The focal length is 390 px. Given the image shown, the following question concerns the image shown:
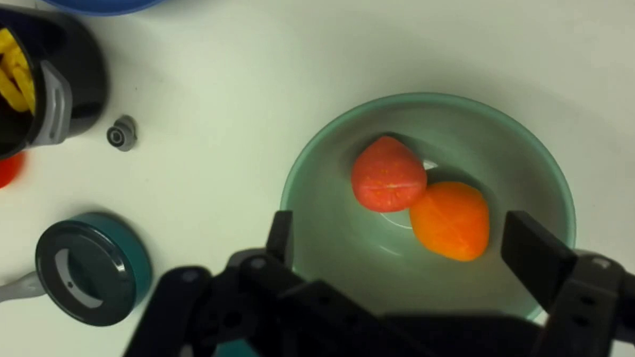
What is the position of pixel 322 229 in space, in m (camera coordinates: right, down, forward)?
(0.004, 0.038, 0.287)

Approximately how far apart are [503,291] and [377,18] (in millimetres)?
213

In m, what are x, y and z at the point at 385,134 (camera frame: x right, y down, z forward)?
(0.050, -0.032, 0.282)

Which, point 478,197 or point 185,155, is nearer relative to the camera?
point 478,197

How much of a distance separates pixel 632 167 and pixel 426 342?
0.921 feet

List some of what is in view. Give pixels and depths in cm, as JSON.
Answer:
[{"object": "lidded pan", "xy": [101, 264], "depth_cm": 36.0}, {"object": "bowl", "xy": [329, 205], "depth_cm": 29.3}]

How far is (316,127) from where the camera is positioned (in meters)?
0.316

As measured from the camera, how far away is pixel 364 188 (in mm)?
260

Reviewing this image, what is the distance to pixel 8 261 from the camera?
17.26 inches

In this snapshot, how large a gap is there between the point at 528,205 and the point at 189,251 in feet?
0.965

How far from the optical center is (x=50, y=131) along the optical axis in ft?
0.923

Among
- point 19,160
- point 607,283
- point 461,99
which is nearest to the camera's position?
point 607,283

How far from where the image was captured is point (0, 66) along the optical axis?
339 millimetres

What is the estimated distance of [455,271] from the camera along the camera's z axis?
29.5cm

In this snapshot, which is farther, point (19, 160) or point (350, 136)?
point (19, 160)

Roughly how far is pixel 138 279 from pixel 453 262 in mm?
282

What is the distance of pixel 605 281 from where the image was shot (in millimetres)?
103

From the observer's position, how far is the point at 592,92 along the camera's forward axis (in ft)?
0.880
